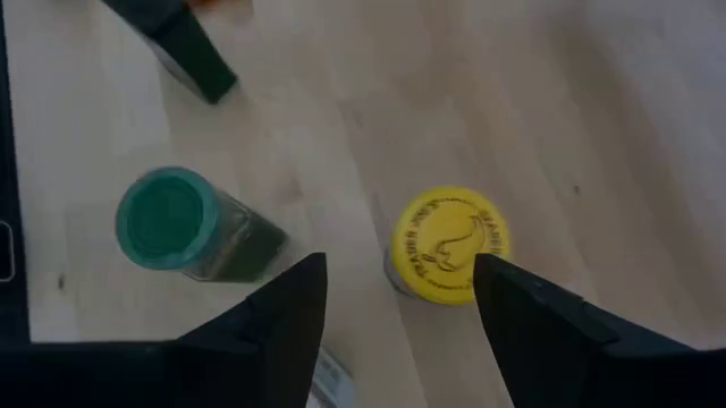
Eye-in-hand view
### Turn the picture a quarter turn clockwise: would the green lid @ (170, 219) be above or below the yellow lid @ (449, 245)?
above

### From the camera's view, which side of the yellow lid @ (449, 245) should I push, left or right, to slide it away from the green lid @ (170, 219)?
left

